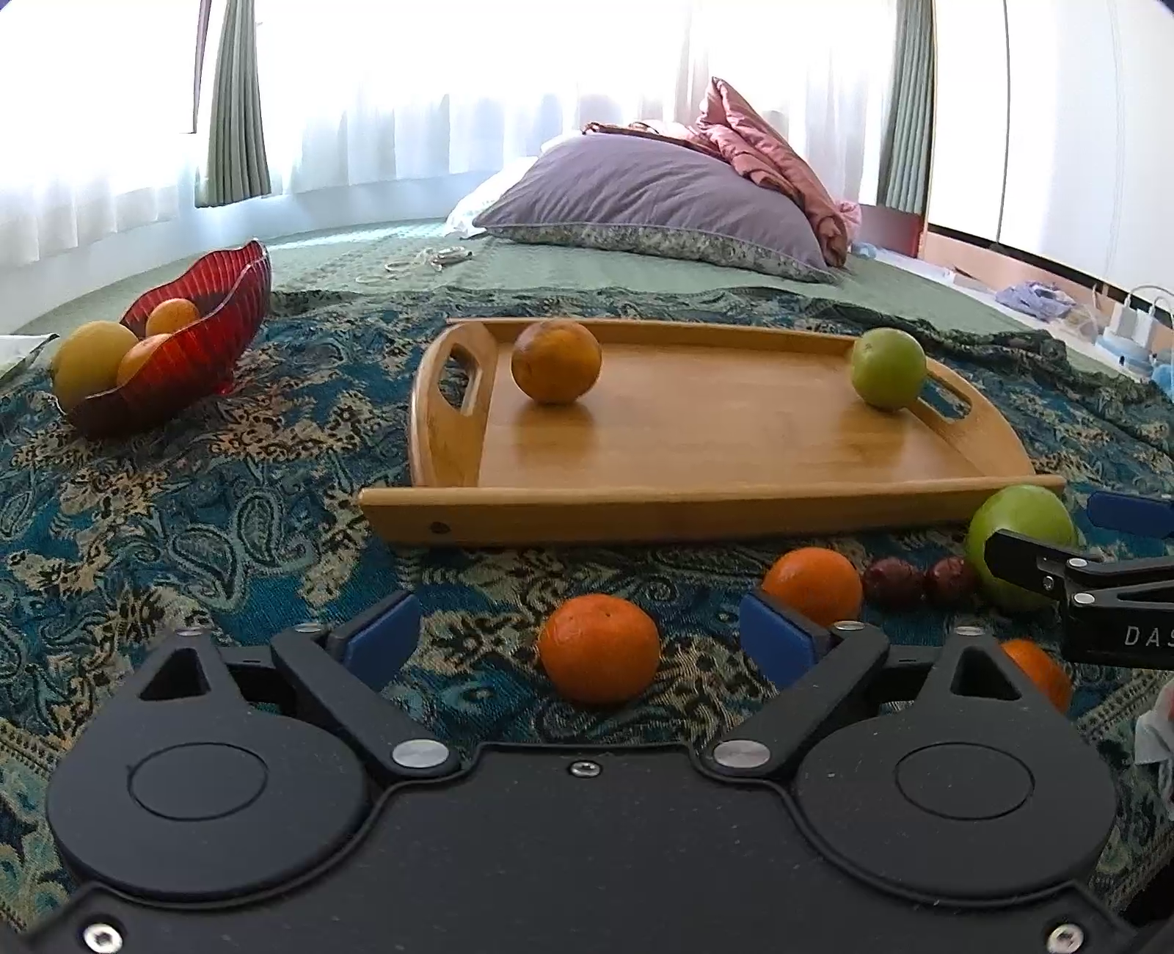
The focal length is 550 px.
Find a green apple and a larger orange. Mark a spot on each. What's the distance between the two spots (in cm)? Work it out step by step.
Green apple: at (886, 356), depth: about 31.7 cm
Larger orange: at (596, 643), depth: about 14.7 cm
Offset in the image plane: about 22.9 cm
Depth offset = 31.7 - 14.7 = 17.0 cm
Total distance = sqrt(offset in the image plane^2 + depth offset^2) = sqrt(22.9^2 + 17.0^2) = 28.5 cm
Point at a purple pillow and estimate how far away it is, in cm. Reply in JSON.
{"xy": [601, 190], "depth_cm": 92.7}
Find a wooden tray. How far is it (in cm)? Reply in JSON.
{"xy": [706, 432], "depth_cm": 29.7}
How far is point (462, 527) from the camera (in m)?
0.204
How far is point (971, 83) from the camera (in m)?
1.005
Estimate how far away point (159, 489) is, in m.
0.234
